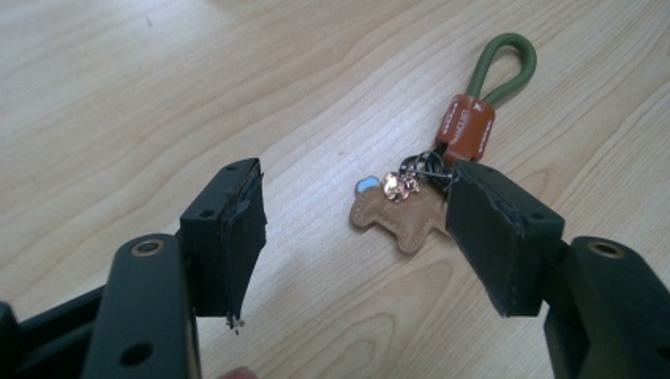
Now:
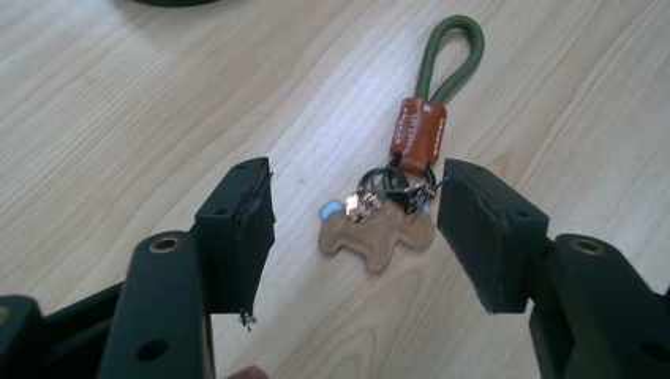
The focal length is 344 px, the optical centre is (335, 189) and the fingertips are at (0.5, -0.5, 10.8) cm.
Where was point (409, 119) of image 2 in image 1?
[458, 113]
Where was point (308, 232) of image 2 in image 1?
[341, 203]
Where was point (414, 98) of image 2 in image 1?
[466, 96]
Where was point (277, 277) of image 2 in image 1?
[299, 242]
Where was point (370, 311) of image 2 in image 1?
[394, 295]
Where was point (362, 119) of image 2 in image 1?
[410, 108]
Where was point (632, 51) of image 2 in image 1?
out of view
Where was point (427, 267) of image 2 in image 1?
[459, 261]
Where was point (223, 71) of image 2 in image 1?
[280, 39]
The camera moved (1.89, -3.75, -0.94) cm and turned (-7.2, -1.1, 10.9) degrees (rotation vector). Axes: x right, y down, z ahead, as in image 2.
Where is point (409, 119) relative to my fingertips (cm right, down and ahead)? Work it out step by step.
Match in image 1: (458, 113)
Lens distortion: small
Corrected for the turn = (458, 113) rotated by (7.2, 1.1, -10.9) degrees = (449, 42)
Disparity in y = 42 - 119 = -77 px
Pixels from centre = 42 - 189 = -147 px
Depth = (focal length * move down - pixels from centre * move ahead) / disparity = (344 * (-3.75) - (-147) * (-0.94)) / (-77) = (-1290 - 138.18) / (-77) = -1428.18 / (-77) = 18.5 cm
Right of the camera = (x - centre x) * depth / focal length = (409 - 335) * 18.5 / 344 = 4.0 cm
Down from the camera = (y - centre y) * depth / focal length = (119 - 189) * 18.5 / 344 = -3.8 cm
Offset = (right, down, depth) - fingertips = (4.0, -3.8, 18.5) - (0.5, -0.5, 10.8) = (3.5, -3.3, 7.7) cm
Between the fingers? no
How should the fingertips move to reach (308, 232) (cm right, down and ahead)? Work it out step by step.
Match in image 1: (341, 203)
Lens distortion: small
Corrected for the turn = (341, 203) rotated by (7.2, 1.1, -10.9) degrees = (346, 158)
Disparity in y = 158 - 232 = -74 px
Pixels from centre = 158 - 189 = -31 px
Depth = (focal length * move down - pixels from centre * move ahead) / disparity = (344 * (-3.75) - (-31) * (-0.94)) / (-74) = (-1290 - 29.14) / (-74) = -1319.14 / (-74) = 17.8 cm
Right of the camera = (x - centre x) * depth / focal length = (308 - 335) * 17.8 / 344 = -1.4 cm
Down from the camera = (y - centre y) * depth / focal length = (232 - 189) * 17.8 / 344 = 2.2 cm
Offset = (right, down, depth) - fingertips = (-1.4, 2.2, 17.8) - (0.5, -0.5, 10.8) = (-1.9, 2.7, 7.0) cm
Between the fingers? no
